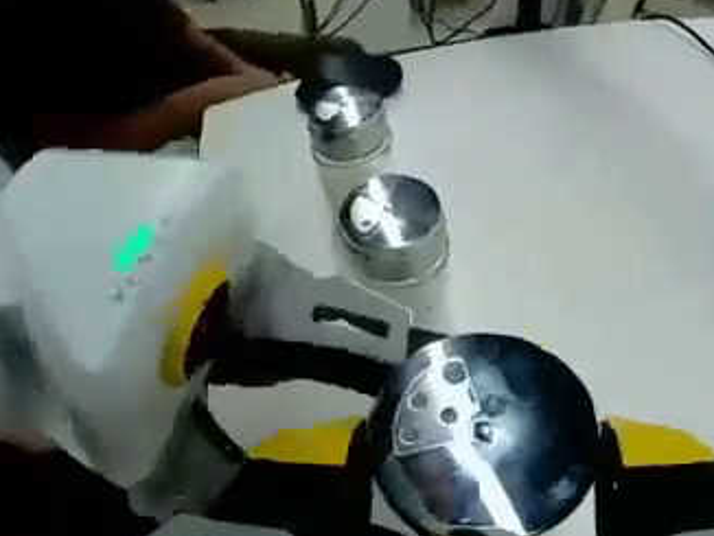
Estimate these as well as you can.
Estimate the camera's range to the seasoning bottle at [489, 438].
96 millimeters.
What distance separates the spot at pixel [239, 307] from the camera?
139 millimeters.
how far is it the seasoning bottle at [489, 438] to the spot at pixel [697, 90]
457 millimeters.
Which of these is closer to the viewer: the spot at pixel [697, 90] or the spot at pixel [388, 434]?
The spot at pixel [388, 434].
